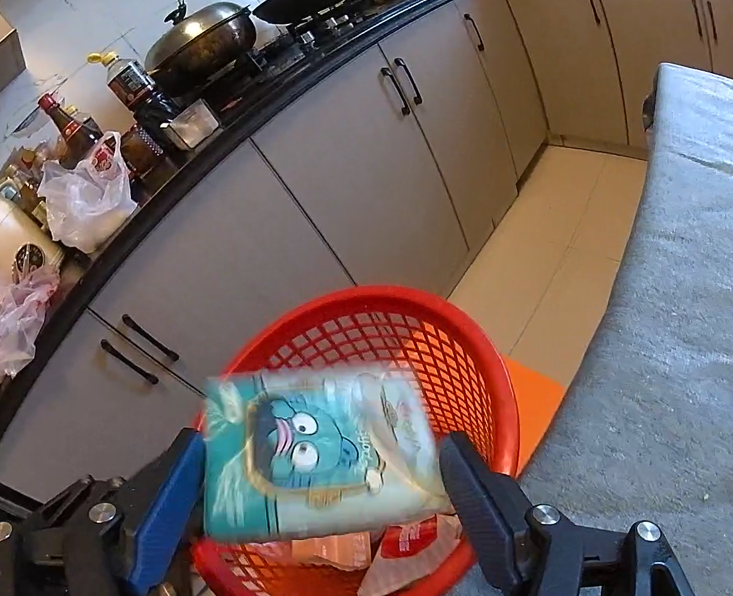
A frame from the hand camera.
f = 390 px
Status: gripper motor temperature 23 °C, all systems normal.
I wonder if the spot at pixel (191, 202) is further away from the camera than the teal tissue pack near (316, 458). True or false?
True.

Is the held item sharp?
No, slightly motion-blurred.

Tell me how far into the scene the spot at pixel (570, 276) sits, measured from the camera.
Roughly 1.036 m.

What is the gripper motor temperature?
The gripper motor temperature is 23 °C.

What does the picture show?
A gripper holds a teal and white package with a cartoon face over a red plastic basket in a kitchen with grey cabinets.

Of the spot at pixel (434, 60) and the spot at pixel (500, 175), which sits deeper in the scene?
The spot at pixel (500, 175).

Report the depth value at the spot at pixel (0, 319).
Roughly 0.377 m.

